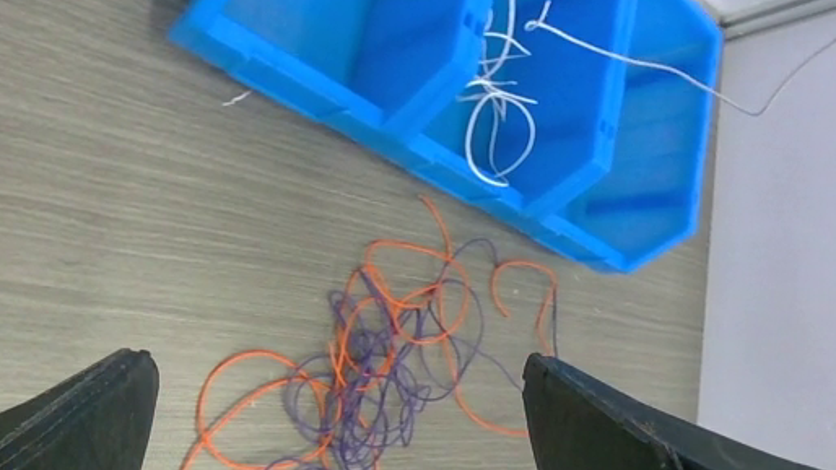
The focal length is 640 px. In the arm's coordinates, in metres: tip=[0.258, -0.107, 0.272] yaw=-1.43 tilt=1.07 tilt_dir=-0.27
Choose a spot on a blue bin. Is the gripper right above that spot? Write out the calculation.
Blue bin: pixel (345, 7)
Where the gripper would land: (70, 343)
Gap right in the image ≈ 0.184 m
Gap up in the image ≈ 0.245 m
Image right, in the arm's axes = (cos(yaw), sin(yaw)) = (cos(-1.43), sin(-1.43)) = (0.140, -0.990)
Image up, in the arm's axes = (-sin(yaw), cos(yaw)) = (0.990, 0.140)
Move = gap right · image right + gap up · image up = 0.184 · (0.140, -0.990) + 0.245 · (0.990, 0.140) = (0.268, -0.148) m
Target = tip + move = (0.258, -0.107) + (0.268, -0.148) = (0.526, -0.255) m
Length of the move = √(0.268² + (-0.148)²) = 0.306 m
Lined up (within 0.02 m)? 0.306 ≥ 0.02, so no
